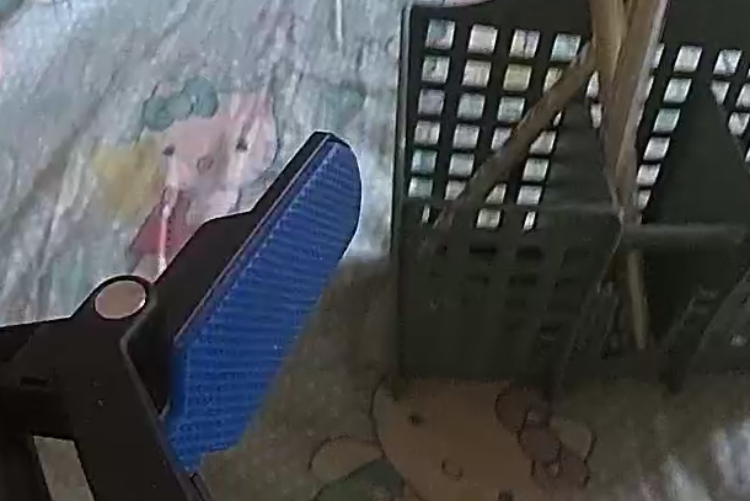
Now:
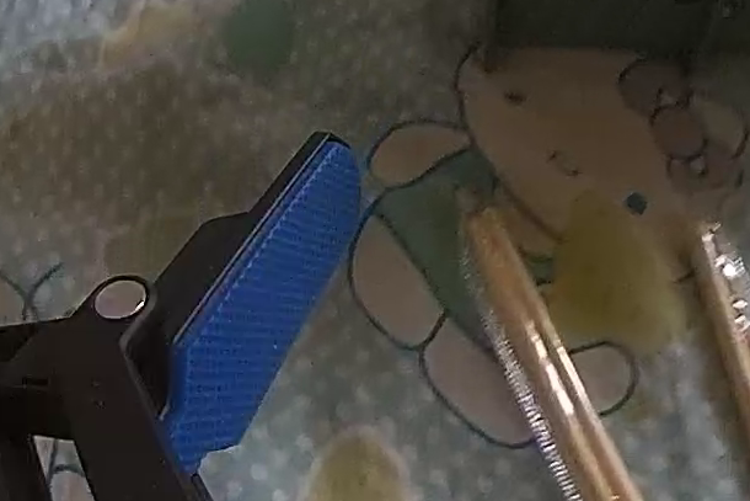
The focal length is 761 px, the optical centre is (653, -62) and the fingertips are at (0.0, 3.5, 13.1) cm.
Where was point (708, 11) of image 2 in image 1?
[561, 351]
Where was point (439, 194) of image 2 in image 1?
[361, 491]
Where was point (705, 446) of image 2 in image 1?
out of view
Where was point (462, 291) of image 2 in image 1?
out of view
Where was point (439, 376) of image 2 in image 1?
out of view
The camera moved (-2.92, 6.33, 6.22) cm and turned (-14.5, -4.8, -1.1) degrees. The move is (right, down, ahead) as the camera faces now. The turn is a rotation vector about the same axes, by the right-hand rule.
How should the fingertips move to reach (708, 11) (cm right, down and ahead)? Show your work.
Match in image 1: (561, 351)
Lens distortion: too large to triangulate
Estimated depth ≈ 20.3 cm
Right of the camera = (x − centre x) × depth ÷ focal length = (708 − 653) × 20.3 ÷ 761 = 1.5 cm
Down from the camera = (y − centre y) × depth ÷ focal length = (11 − (-62)) × 20.3 ÷ 761 = 1.9 cm
From the fingertips = (right, down, depth) − fingertips = (1.5, 1.9, 20.3) − (0.0, 3.5, 13.1) = (1.5, -1.6, 7.2) cm
Between the fingers? no
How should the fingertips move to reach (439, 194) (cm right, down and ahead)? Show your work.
Match in image 1: (361, 491)
Lens distortion: too large to triangulate
Estimated depth ≈ 16.7 cm
Right of the camera ≈ -5.0 cm
Down from the camera ≈ 6.0 cm
From the fingertips = (right, down, depth) − fingertips = (-5.0, 6.0, 16.7) − (0.0, 3.5, 13.1) = (-5.0, 2.5, 3.6) cm
Between the fingers? no
